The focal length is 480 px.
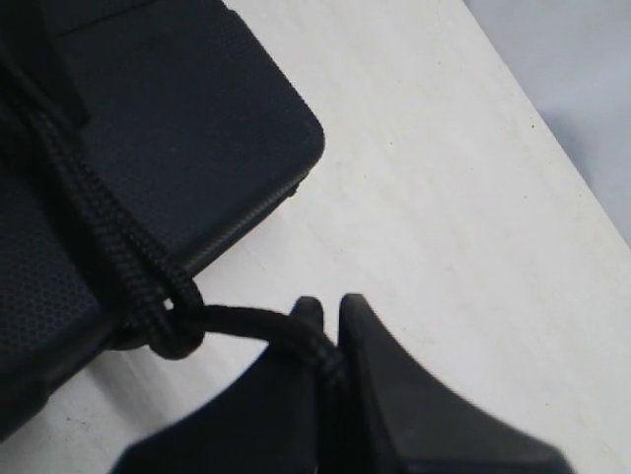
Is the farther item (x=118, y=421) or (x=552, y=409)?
(x=552, y=409)

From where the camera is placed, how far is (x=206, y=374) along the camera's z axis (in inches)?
7.76

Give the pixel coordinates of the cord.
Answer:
(245, 320)

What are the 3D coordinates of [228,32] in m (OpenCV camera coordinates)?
(-0.031, -0.067, 0.177)

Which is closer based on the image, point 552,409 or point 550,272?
point 552,409

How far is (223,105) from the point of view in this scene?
16.6 centimetres

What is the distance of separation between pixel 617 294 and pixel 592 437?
123mm

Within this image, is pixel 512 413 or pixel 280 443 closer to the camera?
pixel 280 443

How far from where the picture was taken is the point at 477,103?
36.6 cm

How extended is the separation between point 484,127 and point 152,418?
293 mm

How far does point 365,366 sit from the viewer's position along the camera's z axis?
8.2 centimetres

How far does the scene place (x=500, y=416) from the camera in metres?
0.27

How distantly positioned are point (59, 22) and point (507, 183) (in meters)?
0.30

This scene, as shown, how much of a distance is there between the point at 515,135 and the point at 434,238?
0.14m

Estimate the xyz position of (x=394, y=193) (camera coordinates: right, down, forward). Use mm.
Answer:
(48, -14, 288)

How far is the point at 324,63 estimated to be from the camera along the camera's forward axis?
293 millimetres

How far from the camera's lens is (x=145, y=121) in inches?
5.91

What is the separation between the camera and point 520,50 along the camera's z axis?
38.4 cm

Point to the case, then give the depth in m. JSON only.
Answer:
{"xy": [196, 129], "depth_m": 0.159}
